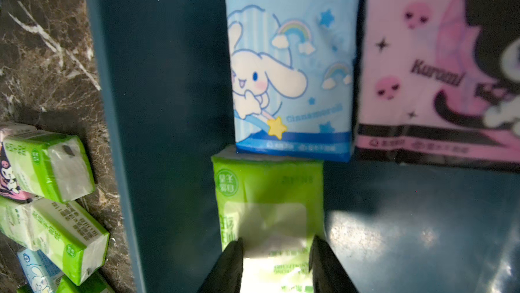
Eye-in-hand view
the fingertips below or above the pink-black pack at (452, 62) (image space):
below
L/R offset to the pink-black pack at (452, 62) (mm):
right 52
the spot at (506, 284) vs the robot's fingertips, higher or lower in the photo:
lower
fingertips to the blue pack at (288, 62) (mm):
right 4; up 78; forward 16
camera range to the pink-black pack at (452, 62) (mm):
58
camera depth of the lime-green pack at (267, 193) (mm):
85
